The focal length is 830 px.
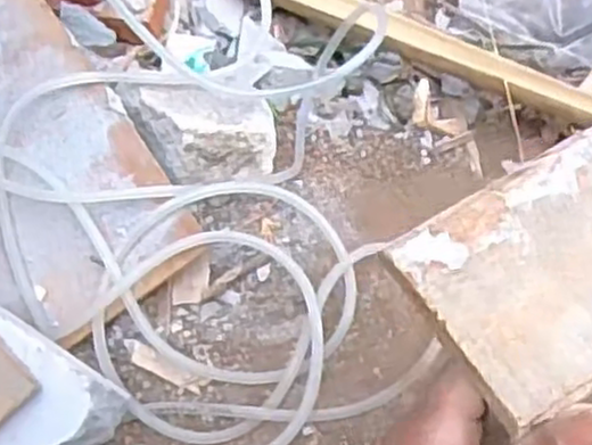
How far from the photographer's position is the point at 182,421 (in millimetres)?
635

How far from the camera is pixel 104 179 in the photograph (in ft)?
2.275

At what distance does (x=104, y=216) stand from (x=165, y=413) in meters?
0.168

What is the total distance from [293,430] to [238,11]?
1.502 ft

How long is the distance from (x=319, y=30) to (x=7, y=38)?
327mm

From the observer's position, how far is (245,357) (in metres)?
0.668

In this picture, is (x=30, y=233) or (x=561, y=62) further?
(x=561, y=62)

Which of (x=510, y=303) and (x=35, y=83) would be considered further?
(x=35, y=83)

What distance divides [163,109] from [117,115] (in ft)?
0.127

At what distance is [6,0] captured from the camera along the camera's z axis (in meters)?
0.748

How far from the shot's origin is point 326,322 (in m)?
0.670

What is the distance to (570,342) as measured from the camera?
11.88 inches

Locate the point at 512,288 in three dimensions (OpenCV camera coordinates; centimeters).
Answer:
(8.2, 2.5, 31.2)

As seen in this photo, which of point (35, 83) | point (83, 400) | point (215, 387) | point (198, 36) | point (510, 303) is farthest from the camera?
point (198, 36)

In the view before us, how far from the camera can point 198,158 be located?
2.374ft

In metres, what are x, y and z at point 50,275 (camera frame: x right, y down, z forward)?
(-0.203, 0.045, 0.682)

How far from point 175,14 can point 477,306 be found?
615mm

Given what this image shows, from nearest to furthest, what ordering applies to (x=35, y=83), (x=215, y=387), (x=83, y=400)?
1. (x=83, y=400)
2. (x=215, y=387)
3. (x=35, y=83)

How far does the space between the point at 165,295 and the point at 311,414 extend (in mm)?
159

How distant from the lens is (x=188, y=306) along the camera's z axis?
68.2 cm

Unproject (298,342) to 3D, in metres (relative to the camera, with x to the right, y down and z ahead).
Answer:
(0.002, 0.096, 0.658)

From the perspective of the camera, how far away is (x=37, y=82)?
724 mm
